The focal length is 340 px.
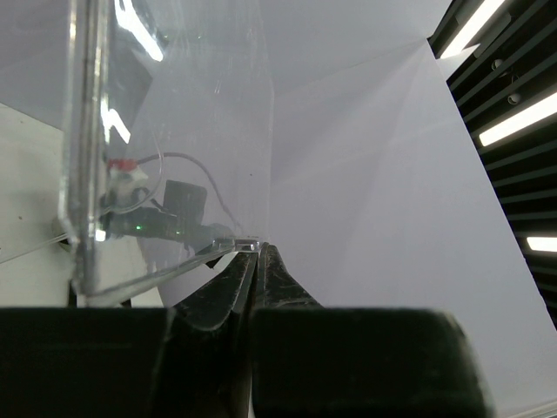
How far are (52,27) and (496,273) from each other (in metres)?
1.07

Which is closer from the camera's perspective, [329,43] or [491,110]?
[329,43]

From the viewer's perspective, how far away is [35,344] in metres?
0.03

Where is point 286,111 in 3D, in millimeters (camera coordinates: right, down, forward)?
(44, -297, 1002)

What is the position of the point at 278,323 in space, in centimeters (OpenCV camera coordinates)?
(0.1, 1.1, 3.3)

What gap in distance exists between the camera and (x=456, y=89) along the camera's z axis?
124.45 inches

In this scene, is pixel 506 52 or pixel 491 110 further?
pixel 491 110

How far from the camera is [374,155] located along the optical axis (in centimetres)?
96.6

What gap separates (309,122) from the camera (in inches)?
39.06

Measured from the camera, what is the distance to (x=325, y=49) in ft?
2.86

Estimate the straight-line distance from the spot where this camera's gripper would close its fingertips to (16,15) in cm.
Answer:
53.1

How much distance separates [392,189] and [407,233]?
12.8cm

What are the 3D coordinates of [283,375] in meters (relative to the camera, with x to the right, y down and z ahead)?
(0.001, 0.014, 0.030)

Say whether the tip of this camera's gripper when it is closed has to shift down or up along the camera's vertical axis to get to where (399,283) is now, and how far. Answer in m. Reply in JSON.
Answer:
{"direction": "down", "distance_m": 0.174}

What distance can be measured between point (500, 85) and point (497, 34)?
383 millimetres

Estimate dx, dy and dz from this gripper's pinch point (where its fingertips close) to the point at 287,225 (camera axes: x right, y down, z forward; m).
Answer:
(0.050, 0.022, 0.815)

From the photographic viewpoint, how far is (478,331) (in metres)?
0.87

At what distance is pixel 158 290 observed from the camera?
3.171ft

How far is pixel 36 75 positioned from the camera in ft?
1.86

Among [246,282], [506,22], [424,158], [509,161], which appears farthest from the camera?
[509,161]

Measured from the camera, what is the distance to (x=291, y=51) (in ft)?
2.76

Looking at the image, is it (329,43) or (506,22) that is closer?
(329,43)

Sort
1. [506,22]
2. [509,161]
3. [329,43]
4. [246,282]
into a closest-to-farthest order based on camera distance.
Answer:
1. [246,282]
2. [329,43]
3. [506,22]
4. [509,161]

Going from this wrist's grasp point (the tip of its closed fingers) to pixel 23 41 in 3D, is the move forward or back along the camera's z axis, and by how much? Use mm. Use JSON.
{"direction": "forward", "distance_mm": 346}

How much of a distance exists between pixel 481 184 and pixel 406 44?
1.476 feet

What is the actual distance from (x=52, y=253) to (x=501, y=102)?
3.20 metres

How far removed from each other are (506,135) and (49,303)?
122.04 inches
